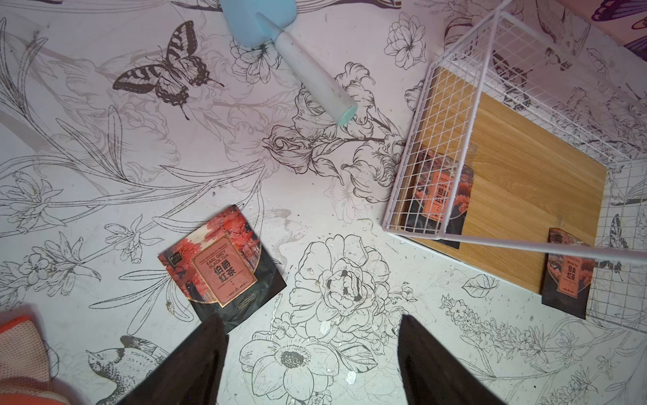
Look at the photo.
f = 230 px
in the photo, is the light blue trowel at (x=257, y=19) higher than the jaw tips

Yep.

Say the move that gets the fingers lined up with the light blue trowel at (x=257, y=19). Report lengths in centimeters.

left by 5.5 / up by 13.5

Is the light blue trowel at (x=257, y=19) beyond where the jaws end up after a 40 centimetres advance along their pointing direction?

Nope.

